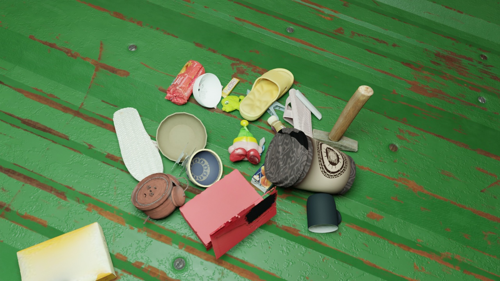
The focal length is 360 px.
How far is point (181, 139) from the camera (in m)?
1.083
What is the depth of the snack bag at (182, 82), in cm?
122.0
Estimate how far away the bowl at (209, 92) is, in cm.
120.6
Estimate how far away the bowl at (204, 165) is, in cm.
106.9
